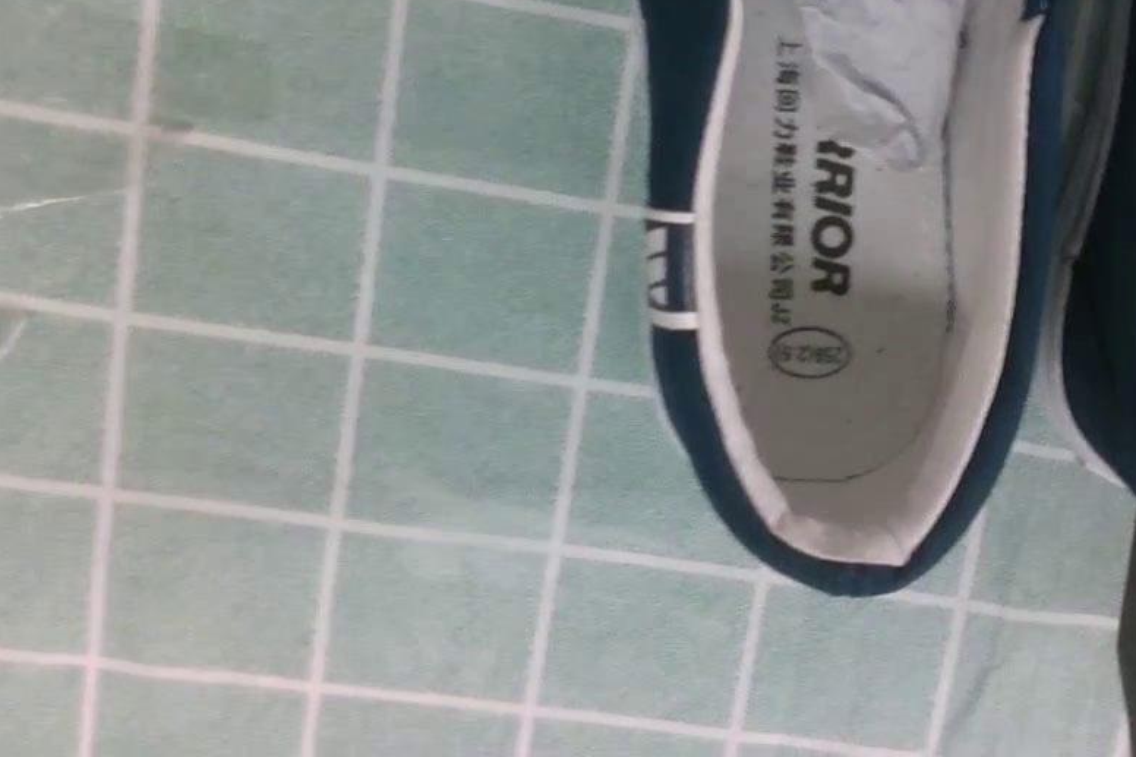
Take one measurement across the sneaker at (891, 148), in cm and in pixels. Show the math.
Physical span ≈ 7.4 cm
Endpoints: (650, 148), (1060, 148)
Span in pixels = 1060 - 650 = 410 px
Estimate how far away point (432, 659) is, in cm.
30.3
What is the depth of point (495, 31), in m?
0.280
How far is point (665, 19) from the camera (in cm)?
22.7
